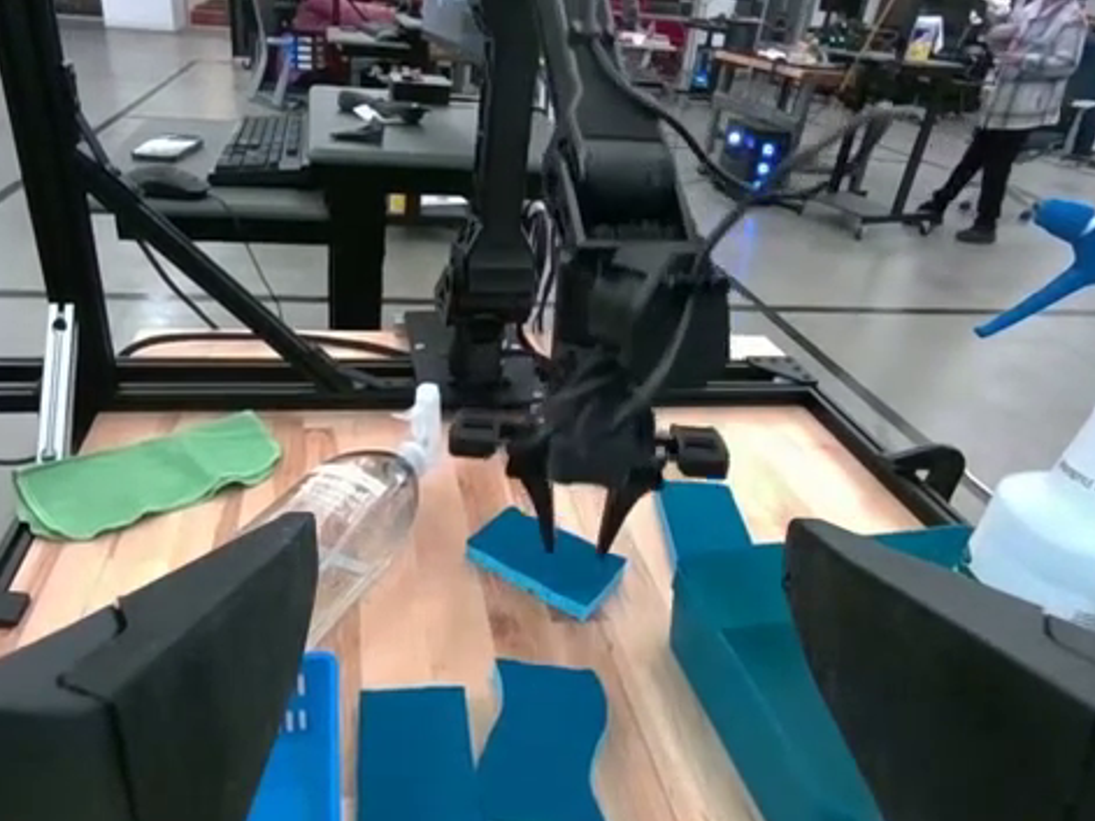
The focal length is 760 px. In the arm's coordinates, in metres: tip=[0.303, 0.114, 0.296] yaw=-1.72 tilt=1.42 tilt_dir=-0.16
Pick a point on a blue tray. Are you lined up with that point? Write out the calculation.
Blue tray: pixel (289, 775)
Spot straight below the gripper: below the image
Error right in the image ≈ -0.094 m
Error up in the image ≈ 0.166 m
Image right, in the arm's axes = (cos(yaw), sin(yaw)) = (cos(-1.72), sin(-1.72)) = (-0.149, -0.989)
Image up, in the arm's axes = (-sin(yaw), cos(yaw)) = (0.989, -0.149)
Move = error right · image right + error up · image up = -0.094 · (-0.149, -0.989) + 0.166 · (0.989, -0.149) = (0.178, 0.068) m
Target = tip + move = (0.303, 0.114) + (0.178, 0.068) = (0.481, 0.182) m
Distance to move = √(0.178² + 0.068²) = 0.191 m
Lined up (within 0.02 m)? 0.191 ≥ 0.02, so no
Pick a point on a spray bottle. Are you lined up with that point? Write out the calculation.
Spray bottle: pixel (1075, 543)
Spot straight below the gripper: below the image
Error right in the image ≈ 0.312 m
Error up in the image ≈ 0.225 m
Image right, in the arm's axes = (cos(yaw), sin(yaw)) = (cos(-1.72), sin(-1.72)) = (-0.149, -0.989)
Image up, in the arm's axes = (-sin(yaw), cos(yaw)) = (0.989, -0.149)
Move = error right · image right + error up · image up = 0.312 · (-0.149, -0.989) + 0.225 · (0.989, -0.149) = (0.176, -0.342) m
Target = tip + move = (0.303, 0.114) + (0.176, -0.342) = (0.479, -0.228) m
Distance to move = √(0.176² + (-0.342)²) = 0.385 m
Lined up (within 0.02 m)? 0.385 ≥ 0.02, so no
